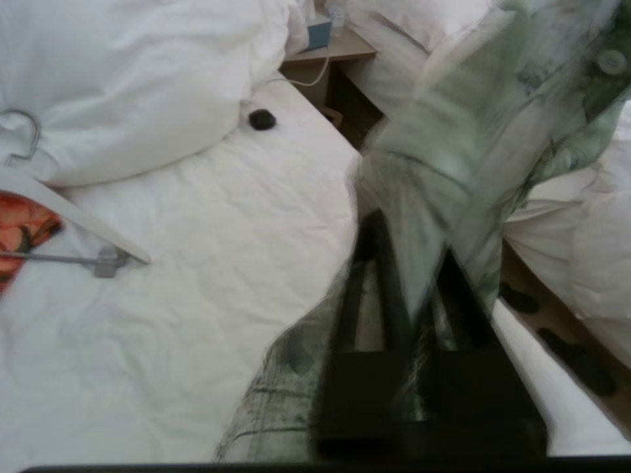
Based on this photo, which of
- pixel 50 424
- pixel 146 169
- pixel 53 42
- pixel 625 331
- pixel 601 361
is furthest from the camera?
pixel 601 361

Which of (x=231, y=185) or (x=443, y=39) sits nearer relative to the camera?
(x=231, y=185)

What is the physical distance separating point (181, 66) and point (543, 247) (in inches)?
38.63

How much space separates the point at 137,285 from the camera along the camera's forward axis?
674 millimetres

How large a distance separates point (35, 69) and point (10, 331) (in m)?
0.394

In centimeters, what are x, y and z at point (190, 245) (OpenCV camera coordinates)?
(-20.6, 1.5, 73.4)

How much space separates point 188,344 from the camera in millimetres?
614

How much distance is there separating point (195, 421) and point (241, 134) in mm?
619

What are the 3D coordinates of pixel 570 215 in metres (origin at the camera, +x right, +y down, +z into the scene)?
(0.635, -0.054, 1.007)

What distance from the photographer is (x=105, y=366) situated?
0.584 meters

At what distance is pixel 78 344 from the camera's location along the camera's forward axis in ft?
1.974

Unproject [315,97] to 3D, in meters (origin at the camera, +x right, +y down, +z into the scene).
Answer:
(0.003, -0.518, 1.603)

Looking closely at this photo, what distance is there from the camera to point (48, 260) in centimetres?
68.8

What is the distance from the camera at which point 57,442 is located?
20.41 inches

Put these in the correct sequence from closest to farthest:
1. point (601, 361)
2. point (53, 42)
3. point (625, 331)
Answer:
point (53, 42) → point (625, 331) → point (601, 361)

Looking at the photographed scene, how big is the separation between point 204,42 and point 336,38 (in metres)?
0.891

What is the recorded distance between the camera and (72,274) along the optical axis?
2.219 feet

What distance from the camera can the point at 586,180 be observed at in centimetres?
98.9

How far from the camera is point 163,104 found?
2.554 feet

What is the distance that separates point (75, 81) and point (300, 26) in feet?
2.054

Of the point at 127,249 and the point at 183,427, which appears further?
the point at 127,249

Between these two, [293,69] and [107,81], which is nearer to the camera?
[107,81]

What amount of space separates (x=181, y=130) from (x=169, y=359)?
432 mm
